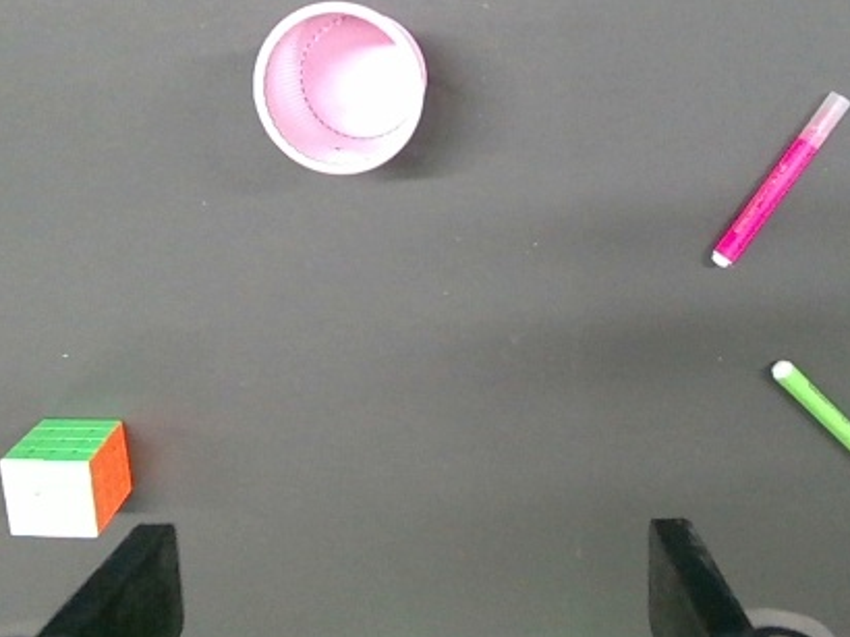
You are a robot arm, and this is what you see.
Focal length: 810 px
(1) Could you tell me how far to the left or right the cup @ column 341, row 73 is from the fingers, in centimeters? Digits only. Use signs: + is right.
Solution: -7
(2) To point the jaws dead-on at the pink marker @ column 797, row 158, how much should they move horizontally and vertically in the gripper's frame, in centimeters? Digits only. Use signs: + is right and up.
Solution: [23, 10]
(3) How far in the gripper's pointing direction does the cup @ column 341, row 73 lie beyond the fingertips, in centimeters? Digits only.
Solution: 36
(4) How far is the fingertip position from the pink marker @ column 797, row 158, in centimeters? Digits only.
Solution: 45
